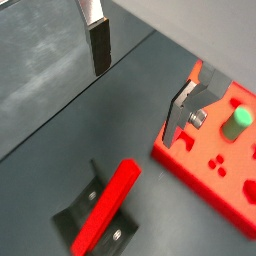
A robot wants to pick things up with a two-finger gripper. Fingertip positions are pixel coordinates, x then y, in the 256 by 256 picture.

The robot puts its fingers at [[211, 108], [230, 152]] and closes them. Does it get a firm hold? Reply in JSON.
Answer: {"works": false, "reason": "slips"}

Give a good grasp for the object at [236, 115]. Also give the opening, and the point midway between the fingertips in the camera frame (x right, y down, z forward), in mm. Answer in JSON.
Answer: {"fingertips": [[222, 114], [245, 139]], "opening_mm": 54, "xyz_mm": [224, -2, 319]}

